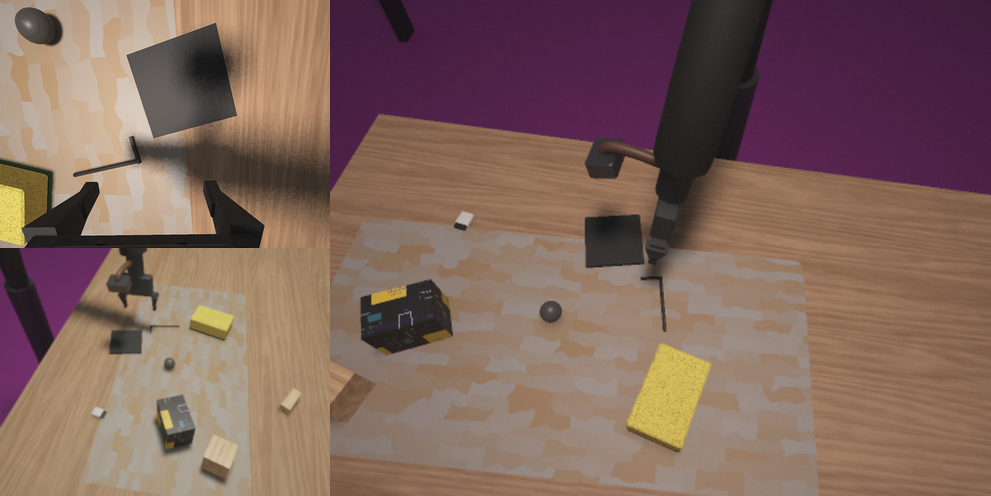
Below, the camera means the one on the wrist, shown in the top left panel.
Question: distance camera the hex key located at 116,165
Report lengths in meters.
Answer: about 0.190 meters

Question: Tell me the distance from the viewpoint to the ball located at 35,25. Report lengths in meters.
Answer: about 0.145 meters

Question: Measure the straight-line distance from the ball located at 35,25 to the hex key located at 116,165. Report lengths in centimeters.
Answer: about 15.0 centimeters

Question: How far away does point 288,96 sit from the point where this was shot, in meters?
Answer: about 0.161 meters

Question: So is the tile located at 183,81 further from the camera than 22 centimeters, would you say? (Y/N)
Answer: N

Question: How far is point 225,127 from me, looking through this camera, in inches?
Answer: about 6.8 inches

